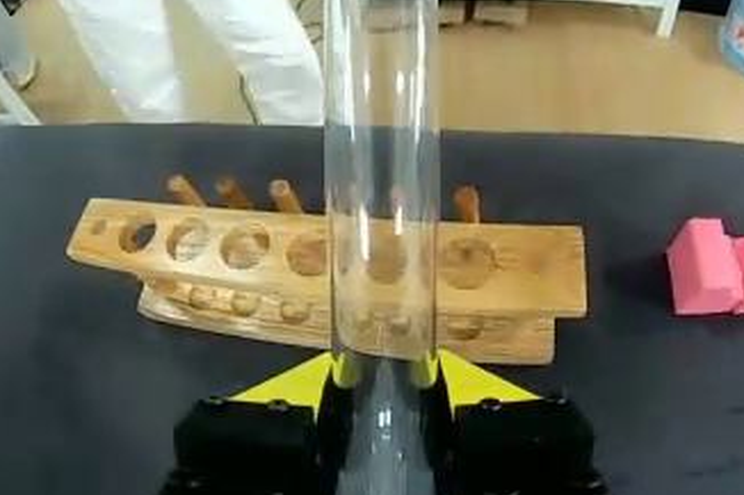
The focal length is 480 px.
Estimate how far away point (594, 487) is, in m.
0.065
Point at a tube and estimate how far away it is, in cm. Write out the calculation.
Position in the image: (379, 135)
Edge pixels: (327, 246), (434, 246)
Apparent size = 434 − 327 = 107 px
Real size ≈ 2.2 cm
Depth = focal length × real size ÷ apparent size = 480 × 2.2 ÷ 107 = 9.9 cm
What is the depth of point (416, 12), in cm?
9.8
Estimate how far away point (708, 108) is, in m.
1.242
